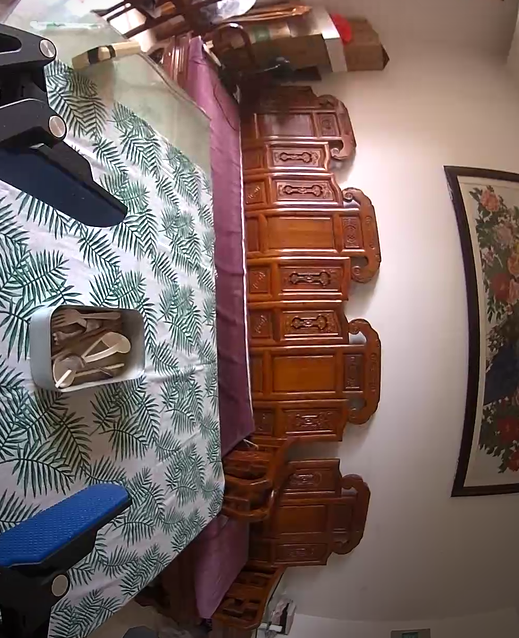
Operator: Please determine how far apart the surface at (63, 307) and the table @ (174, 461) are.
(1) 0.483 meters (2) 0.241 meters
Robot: (1)
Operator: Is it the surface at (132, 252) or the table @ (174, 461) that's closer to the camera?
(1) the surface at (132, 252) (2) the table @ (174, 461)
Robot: (1)
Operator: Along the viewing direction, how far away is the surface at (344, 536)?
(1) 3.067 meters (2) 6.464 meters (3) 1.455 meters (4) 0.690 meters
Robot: (3)
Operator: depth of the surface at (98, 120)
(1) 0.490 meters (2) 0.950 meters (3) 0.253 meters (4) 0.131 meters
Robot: (1)
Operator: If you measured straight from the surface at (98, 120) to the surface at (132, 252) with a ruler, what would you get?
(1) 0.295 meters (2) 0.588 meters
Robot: (1)
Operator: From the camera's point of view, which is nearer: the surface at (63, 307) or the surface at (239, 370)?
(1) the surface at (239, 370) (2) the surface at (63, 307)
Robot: (2)
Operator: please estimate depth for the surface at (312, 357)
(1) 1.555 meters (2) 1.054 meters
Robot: (1)
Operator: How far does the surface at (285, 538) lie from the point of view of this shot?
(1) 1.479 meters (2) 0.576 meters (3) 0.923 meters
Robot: (1)
